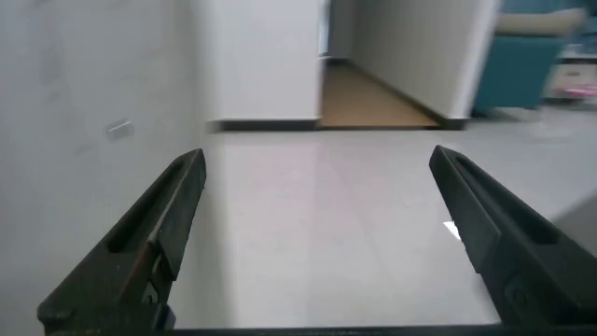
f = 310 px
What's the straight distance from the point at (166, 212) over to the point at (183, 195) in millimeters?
12

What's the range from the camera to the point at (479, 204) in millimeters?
92

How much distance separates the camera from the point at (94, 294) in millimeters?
70

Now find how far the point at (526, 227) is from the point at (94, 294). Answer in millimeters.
112

